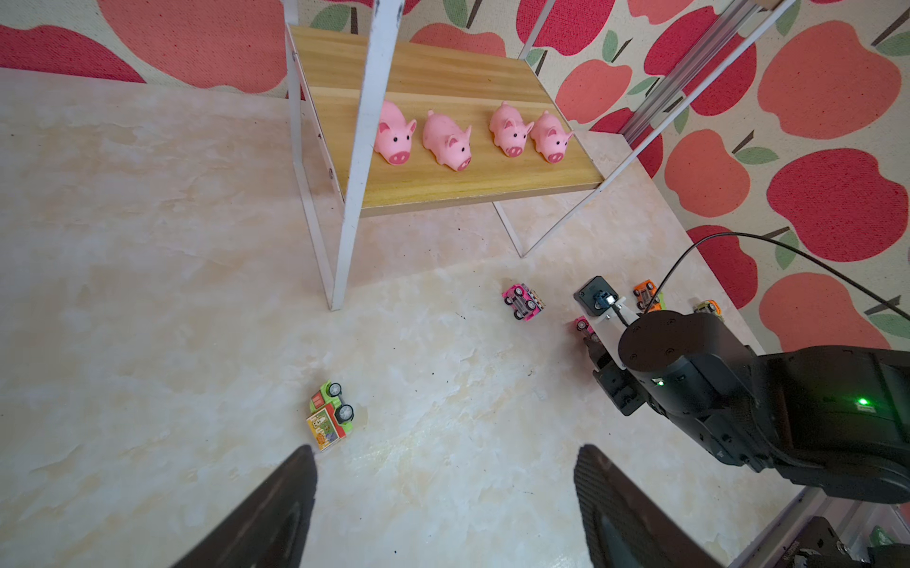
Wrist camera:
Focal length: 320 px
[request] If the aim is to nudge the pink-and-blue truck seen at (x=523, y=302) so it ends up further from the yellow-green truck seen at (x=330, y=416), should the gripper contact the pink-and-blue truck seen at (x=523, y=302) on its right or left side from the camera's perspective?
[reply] left
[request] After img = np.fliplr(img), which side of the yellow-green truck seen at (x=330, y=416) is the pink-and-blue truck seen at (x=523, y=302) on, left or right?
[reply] left
